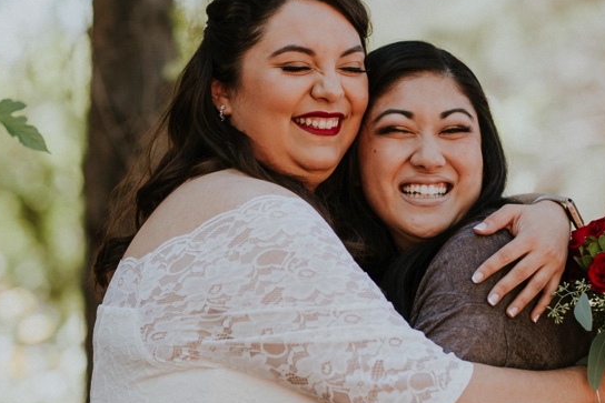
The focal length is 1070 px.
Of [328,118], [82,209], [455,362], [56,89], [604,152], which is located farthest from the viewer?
[604,152]

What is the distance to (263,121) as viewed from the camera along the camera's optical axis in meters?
2.40

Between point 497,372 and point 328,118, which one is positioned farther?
point 328,118

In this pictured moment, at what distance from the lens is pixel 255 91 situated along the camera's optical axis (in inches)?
94.2

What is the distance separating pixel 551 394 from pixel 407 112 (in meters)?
0.80

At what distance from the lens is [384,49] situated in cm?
263

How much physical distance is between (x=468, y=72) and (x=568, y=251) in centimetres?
59

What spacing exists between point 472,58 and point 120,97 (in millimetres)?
9917

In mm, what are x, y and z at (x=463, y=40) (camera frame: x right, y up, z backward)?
(1864, 1871, -12312)

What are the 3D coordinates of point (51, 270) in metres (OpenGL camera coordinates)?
(-2.04, -0.56, -8.85)

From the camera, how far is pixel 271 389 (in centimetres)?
208

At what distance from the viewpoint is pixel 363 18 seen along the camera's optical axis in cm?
251

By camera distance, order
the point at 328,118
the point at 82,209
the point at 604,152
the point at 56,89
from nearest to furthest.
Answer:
the point at 328,118, the point at 82,209, the point at 56,89, the point at 604,152

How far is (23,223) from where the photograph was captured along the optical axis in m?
8.85

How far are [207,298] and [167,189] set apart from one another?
0.44m

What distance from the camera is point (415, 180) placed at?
2.52m

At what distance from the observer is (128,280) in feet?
7.13

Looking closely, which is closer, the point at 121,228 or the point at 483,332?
the point at 483,332

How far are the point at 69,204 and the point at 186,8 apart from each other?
17.3 ft

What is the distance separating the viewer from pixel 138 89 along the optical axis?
307 cm

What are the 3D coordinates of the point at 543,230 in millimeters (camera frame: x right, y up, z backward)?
(513, -62, -2254)

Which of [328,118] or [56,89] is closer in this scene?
[328,118]

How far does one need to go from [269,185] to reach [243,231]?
0.52 ft
